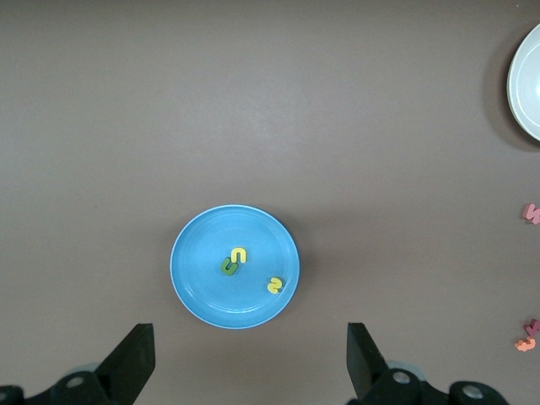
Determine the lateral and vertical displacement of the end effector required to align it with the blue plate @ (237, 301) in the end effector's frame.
Left by 47 millimeters; down by 124 millimeters.
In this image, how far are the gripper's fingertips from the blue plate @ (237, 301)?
Roughly 378 millimeters.
